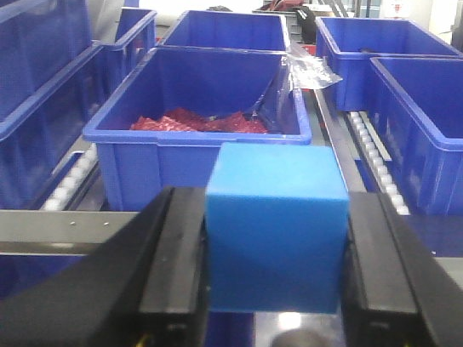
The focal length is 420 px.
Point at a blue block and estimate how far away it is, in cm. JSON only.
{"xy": [277, 237], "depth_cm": 10.0}
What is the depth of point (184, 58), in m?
1.04
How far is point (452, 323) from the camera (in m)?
0.07
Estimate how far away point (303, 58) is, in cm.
95.7
